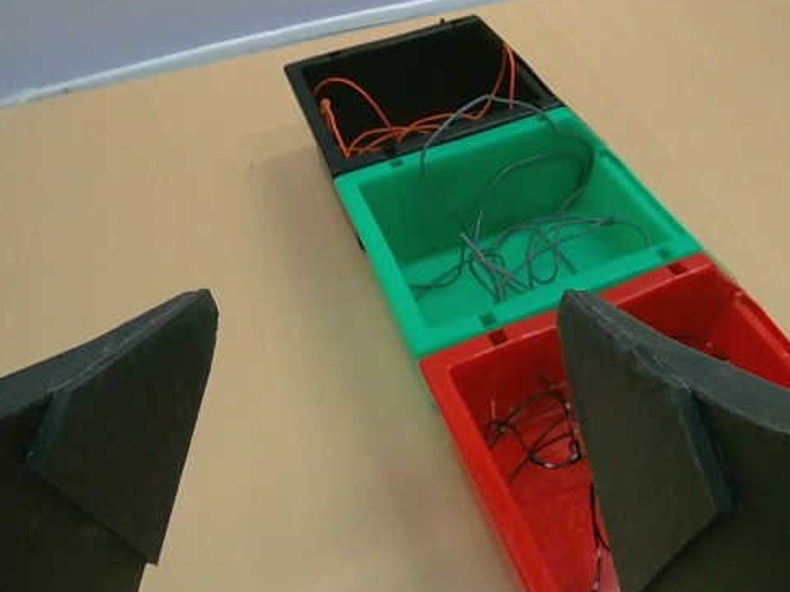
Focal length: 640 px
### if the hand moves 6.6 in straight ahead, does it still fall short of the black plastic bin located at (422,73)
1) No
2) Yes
2) Yes

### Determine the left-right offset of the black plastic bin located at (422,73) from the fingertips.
0.6 in right

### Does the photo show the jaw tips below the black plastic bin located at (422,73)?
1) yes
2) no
1) yes

